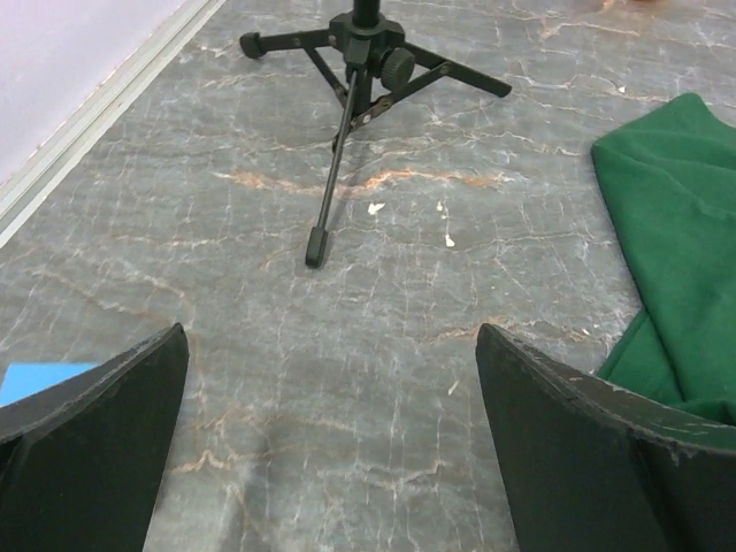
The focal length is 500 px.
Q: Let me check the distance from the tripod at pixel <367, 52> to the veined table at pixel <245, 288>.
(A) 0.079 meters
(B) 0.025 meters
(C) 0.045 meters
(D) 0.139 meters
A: D
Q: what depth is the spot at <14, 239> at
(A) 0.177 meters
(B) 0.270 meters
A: B
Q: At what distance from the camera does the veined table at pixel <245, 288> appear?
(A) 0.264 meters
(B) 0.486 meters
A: A
